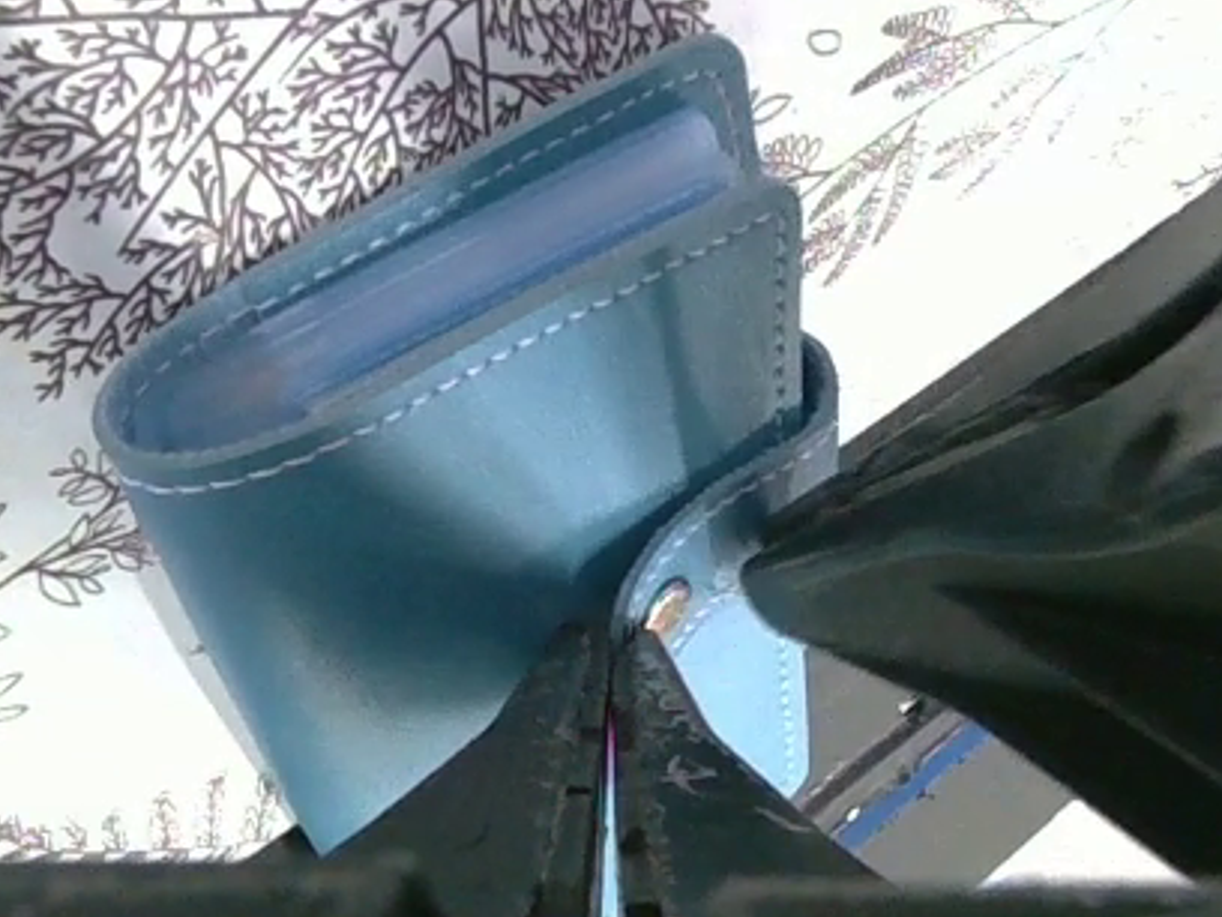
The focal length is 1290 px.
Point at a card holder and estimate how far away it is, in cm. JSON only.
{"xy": [471, 433], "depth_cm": 11.8}
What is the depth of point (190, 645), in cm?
13.9
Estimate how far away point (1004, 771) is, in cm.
27.8
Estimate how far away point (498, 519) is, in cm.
12.5
